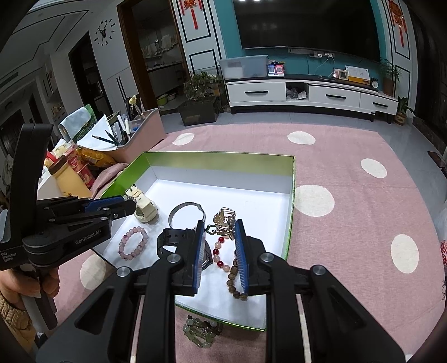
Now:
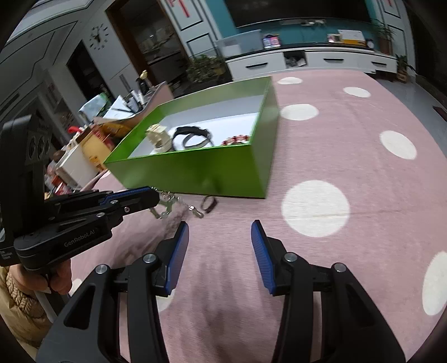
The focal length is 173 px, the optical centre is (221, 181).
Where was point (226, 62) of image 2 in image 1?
[226, 84]
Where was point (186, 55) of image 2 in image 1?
[186, 68]
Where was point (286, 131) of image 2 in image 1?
[297, 233]
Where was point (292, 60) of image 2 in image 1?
[294, 92]
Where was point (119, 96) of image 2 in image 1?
[105, 116]
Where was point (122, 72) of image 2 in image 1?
[120, 74]
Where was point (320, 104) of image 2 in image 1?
[337, 190]
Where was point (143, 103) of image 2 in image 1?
[128, 133]
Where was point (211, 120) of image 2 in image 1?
[203, 186]
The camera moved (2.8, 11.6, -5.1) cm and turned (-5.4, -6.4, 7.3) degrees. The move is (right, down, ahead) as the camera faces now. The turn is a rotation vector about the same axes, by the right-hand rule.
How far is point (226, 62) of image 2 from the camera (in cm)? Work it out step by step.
In image 1: (226, 84)
Lens distortion: too large to triangulate
Estimated depth ≈ 149.9 cm
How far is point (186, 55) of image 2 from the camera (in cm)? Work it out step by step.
In image 1: (186, 68)
Lens distortion: too large to triangulate
Estimated depth ≈ 174.5 cm
